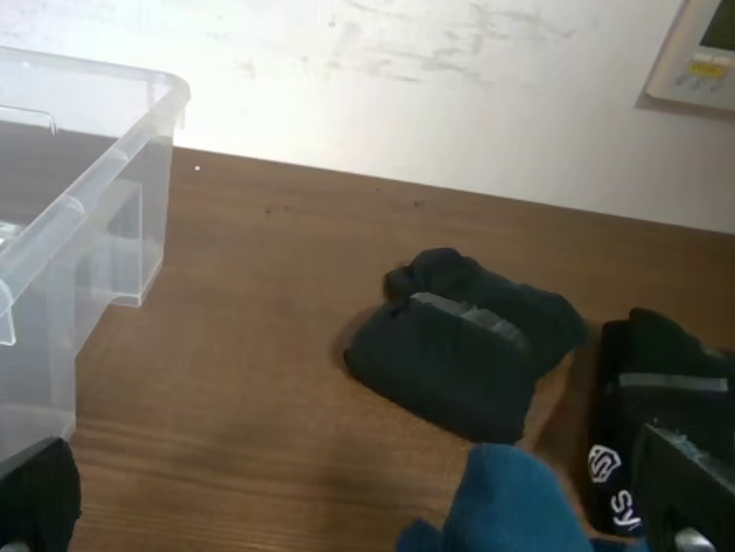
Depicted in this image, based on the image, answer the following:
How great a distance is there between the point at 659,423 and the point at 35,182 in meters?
0.440

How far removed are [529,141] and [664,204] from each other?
0.643ft

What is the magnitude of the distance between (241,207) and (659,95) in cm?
45.6

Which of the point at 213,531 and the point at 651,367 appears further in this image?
the point at 651,367

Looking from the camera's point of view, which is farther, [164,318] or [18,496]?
[164,318]

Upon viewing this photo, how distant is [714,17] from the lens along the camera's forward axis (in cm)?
53.9

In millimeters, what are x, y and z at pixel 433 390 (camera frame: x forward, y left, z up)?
(317, -38, -67)

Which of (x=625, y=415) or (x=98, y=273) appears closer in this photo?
(x=98, y=273)

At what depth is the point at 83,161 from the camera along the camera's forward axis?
37.3 centimetres

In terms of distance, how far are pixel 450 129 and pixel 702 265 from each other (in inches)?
12.21

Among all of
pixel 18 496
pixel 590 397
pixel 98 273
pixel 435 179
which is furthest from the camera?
pixel 435 179

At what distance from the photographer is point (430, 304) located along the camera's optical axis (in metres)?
0.367

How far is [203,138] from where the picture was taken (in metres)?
0.591

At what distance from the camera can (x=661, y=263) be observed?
58.4cm

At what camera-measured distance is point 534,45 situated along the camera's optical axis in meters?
0.557

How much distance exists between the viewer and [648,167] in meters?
0.641

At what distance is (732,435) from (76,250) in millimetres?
336

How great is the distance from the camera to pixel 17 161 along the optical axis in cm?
37.0

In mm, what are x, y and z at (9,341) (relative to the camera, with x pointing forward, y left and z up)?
(169, 119, -22)

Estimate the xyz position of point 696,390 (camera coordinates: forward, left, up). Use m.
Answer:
(0.321, -0.189, -0.066)

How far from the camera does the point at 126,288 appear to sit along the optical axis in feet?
1.144

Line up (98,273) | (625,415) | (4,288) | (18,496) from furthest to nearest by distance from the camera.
(625,415)
(98,273)
(4,288)
(18,496)

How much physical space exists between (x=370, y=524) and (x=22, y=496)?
219mm
